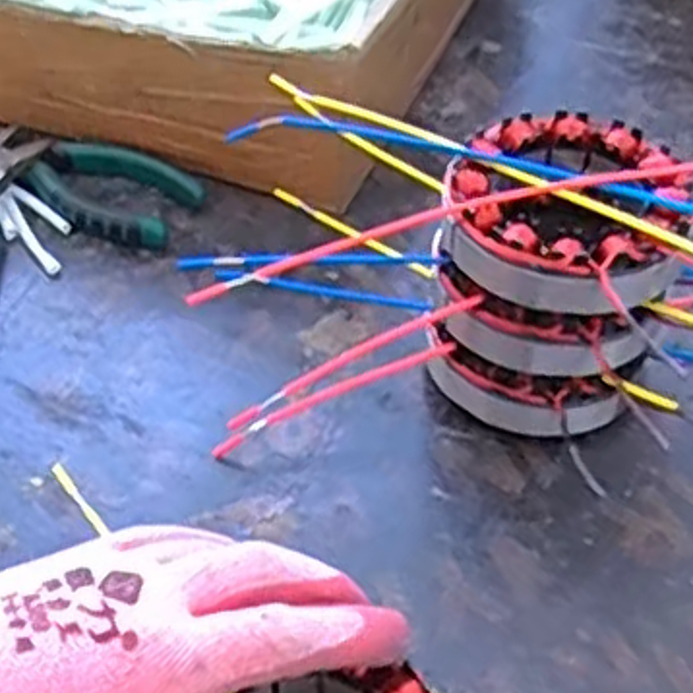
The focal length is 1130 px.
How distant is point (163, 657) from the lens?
0.980 ft

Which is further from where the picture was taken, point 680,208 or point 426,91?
point 426,91

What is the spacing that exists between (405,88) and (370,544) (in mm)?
259

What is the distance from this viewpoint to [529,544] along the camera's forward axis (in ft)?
1.362

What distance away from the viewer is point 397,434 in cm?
45.1

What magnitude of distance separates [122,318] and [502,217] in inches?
7.18

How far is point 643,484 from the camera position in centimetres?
43.2

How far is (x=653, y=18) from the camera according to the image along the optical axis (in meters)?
0.664

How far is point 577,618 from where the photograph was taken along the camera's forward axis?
15.57 inches

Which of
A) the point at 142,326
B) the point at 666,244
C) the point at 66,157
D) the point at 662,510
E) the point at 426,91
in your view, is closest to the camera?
the point at 666,244

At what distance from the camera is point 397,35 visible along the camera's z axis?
52.2 cm

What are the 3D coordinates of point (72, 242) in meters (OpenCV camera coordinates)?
(-0.128, -0.048, 0.519)

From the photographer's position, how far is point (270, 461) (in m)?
0.437

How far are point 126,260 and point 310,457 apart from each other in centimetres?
14.1

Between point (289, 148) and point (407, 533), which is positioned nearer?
point (407, 533)

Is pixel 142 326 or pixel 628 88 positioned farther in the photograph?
pixel 628 88

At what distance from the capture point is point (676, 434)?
1.466 feet

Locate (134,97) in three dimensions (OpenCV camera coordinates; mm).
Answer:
(-100, -118, 522)

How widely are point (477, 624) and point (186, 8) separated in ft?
0.987

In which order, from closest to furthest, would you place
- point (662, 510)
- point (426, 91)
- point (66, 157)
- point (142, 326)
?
point (662, 510) → point (142, 326) → point (66, 157) → point (426, 91)

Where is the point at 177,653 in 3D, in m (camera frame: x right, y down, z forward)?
(-0.045, 0.080, 0.301)

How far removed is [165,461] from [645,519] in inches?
7.08

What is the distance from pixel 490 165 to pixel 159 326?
16.1cm
